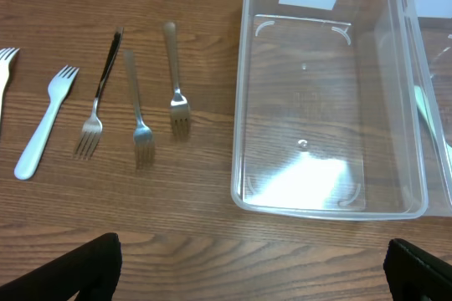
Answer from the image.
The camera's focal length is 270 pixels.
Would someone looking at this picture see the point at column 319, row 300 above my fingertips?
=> No.
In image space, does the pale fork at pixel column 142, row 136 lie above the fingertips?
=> Yes.
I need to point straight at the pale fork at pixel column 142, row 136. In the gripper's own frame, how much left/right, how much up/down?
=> It's 14.2 centimeters to the left and 6.3 centimeters down.
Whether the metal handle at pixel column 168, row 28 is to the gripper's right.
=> No
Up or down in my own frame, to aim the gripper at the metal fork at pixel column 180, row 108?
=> You'd move down.
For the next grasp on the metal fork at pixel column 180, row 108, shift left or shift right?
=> Confirmed: left.
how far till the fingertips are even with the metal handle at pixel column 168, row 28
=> Estimated 36.6 centimeters.
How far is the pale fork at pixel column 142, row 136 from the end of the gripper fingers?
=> About 29.3 centimeters.
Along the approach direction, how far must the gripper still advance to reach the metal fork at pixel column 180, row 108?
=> Something like 27.7 centimeters.
